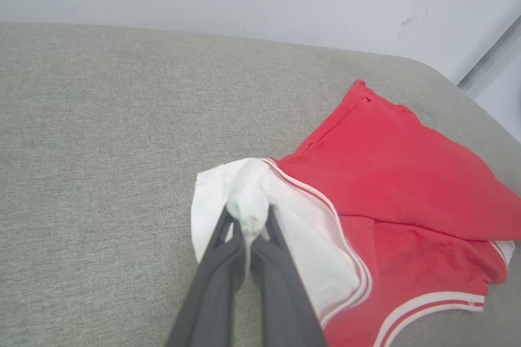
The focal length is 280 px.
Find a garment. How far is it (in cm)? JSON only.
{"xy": [431, 216], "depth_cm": 28.1}
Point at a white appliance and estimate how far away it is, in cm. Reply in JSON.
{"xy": [495, 83], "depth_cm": 106.7}
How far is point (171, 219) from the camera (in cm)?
21.1
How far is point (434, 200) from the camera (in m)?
0.298
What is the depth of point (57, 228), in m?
0.183
